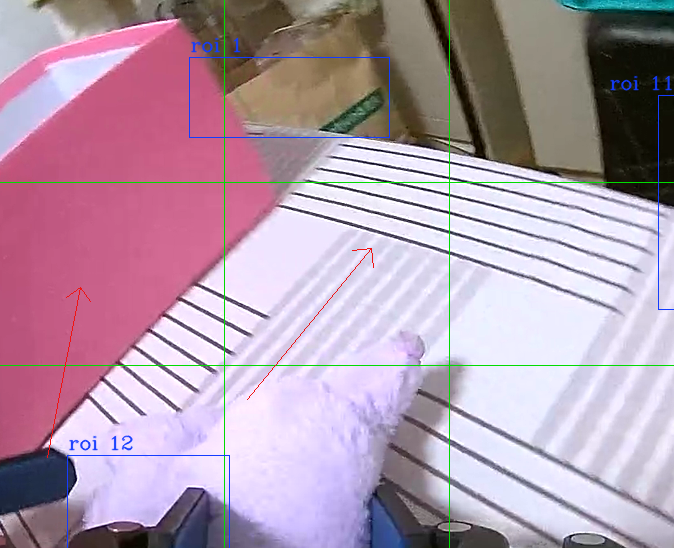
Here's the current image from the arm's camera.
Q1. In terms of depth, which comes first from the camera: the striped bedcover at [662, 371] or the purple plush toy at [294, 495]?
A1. the purple plush toy

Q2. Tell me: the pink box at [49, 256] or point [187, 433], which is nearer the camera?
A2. point [187, 433]

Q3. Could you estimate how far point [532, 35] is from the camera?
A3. approximately 916 mm

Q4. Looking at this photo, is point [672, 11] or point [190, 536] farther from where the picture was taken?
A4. point [672, 11]

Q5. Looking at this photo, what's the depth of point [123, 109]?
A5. approximately 242 mm

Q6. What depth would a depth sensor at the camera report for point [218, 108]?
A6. approximately 278 mm

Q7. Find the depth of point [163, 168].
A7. approximately 264 mm

